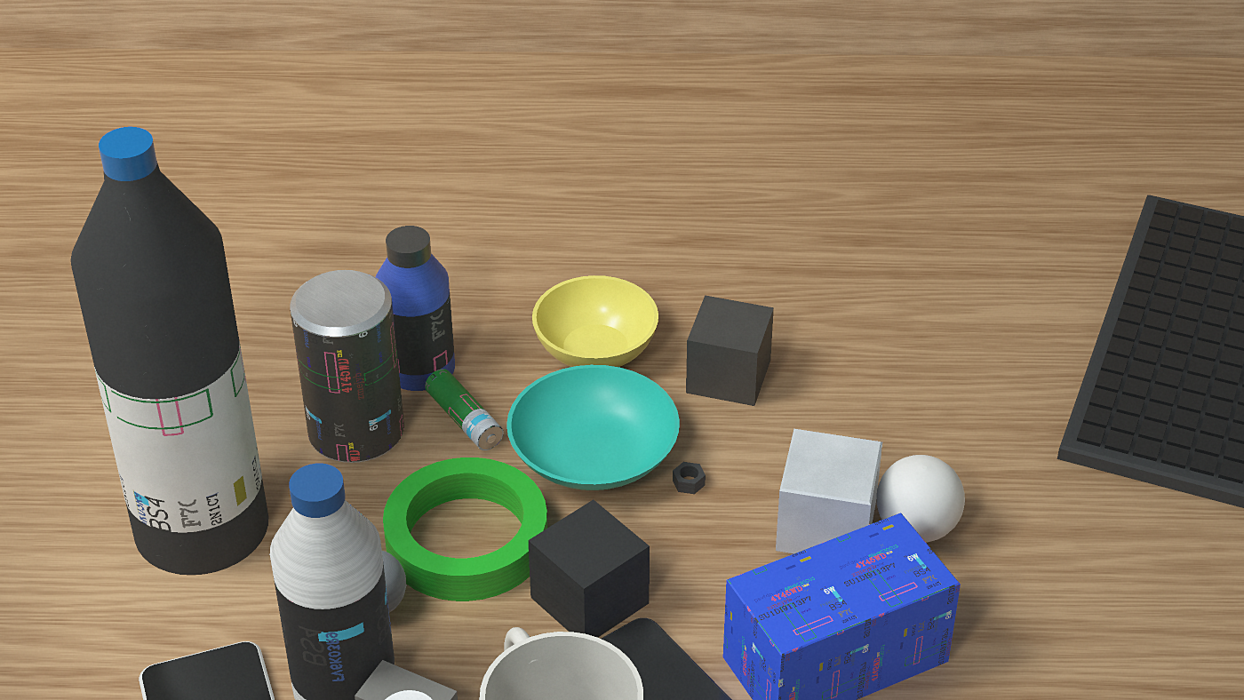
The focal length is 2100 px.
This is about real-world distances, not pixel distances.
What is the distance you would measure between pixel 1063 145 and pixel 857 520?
1.646 ft

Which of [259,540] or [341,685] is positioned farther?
[259,540]

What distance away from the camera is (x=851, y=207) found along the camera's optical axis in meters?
1.636

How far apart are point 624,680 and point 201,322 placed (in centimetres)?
32.3

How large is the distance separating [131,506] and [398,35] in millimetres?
598

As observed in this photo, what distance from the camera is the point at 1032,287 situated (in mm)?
1563

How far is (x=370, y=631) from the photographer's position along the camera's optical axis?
122.1 cm

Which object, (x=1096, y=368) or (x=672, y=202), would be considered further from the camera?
(x=672, y=202)

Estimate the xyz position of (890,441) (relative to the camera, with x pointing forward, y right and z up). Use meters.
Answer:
(1.441, 0.184, -0.062)

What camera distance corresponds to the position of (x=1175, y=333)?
1501 mm

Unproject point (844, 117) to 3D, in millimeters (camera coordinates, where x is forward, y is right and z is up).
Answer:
(1725, 183, 191)

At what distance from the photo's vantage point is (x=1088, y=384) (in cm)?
146.3

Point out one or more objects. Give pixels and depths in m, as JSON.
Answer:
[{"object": "box", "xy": [841, 616], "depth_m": 1.228}, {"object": "nut", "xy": [689, 472], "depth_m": 1.414}]

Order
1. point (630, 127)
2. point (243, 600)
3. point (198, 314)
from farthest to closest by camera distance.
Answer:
point (630, 127) → point (243, 600) → point (198, 314)

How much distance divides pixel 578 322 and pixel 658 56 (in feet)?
1.176

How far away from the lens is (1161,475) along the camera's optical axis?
139.9cm

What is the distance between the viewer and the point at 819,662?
1229 millimetres

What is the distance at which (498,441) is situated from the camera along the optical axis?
143.6 centimetres
